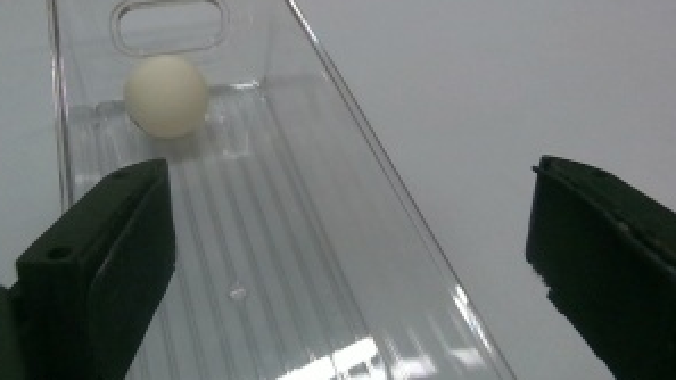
Which is the far one, the tray or the white table tennis ball?
Options: the tray | the white table tennis ball
Answer:
the white table tennis ball
What's the grasp width for the white table tennis ball?
Options: 85 mm | 41 mm | 176 mm
Answer:
41 mm
